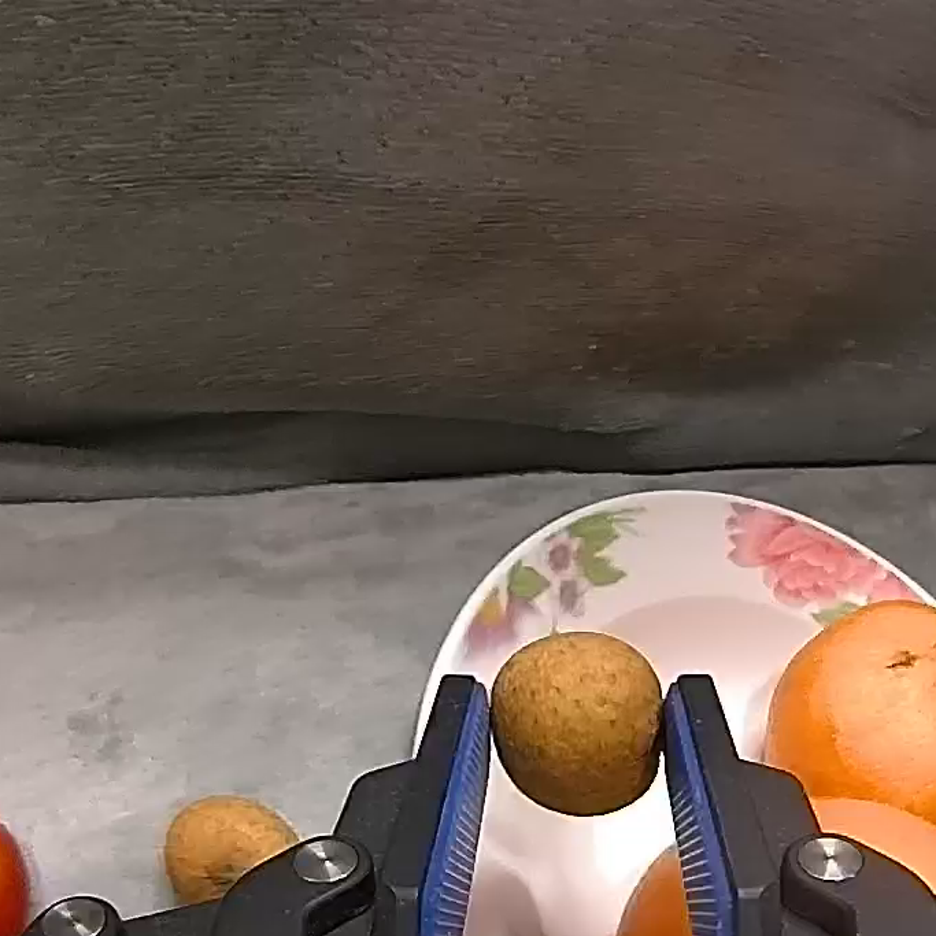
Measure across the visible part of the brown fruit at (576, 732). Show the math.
Real size ≈ 2.8 cm
Edges: (576, 632), (576, 816)
Size in pixels = 816 − 632 = 184 px
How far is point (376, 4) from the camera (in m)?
0.123
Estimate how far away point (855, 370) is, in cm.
28.1
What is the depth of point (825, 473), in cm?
31.4
